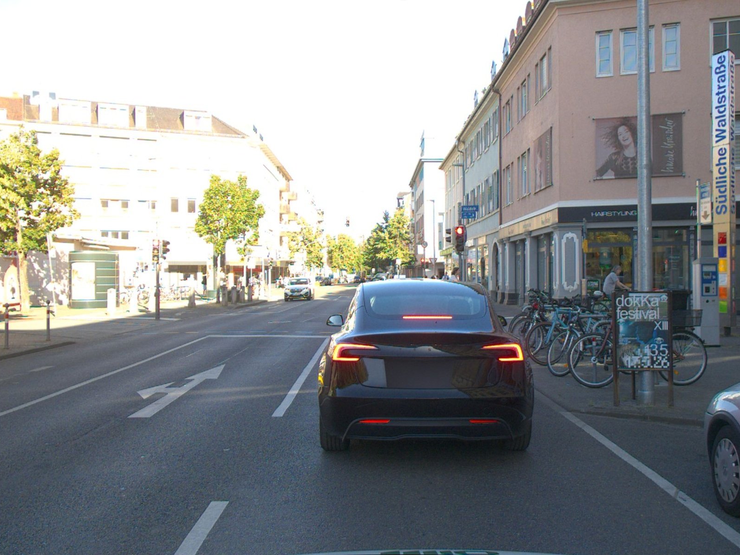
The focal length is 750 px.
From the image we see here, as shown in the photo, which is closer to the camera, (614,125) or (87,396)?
(87,396)

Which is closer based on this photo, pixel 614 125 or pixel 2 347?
pixel 2 347

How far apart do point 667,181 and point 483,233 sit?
66.5 feet

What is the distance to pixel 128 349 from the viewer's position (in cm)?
1682

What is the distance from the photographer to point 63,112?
259ft

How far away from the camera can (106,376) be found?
39.1 feet

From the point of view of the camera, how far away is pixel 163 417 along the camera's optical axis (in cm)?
810

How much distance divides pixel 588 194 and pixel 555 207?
143 centimetres

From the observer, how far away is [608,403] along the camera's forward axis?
853cm

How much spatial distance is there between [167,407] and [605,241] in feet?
87.7

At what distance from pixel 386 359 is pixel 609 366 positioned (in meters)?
5.38

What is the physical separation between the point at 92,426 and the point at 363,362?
345 centimetres

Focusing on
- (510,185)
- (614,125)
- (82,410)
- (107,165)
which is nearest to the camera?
(82,410)

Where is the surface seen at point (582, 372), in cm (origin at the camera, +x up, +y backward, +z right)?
(-137, -1114, 320)

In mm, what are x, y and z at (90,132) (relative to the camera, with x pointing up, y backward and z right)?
(14377, -78777, -28962)

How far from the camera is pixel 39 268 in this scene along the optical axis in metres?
41.0

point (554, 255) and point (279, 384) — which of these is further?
point (554, 255)

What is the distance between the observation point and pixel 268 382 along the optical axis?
424 inches

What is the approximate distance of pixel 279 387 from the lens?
1024cm

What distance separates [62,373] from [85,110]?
7477cm

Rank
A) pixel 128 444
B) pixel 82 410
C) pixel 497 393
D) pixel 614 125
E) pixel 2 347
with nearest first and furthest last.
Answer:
1. pixel 497 393
2. pixel 128 444
3. pixel 82 410
4. pixel 2 347
5. pixel 614 125

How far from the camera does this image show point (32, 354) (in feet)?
55.3

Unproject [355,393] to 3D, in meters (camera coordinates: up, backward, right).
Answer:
(-0.86, -5.80, -0.11)
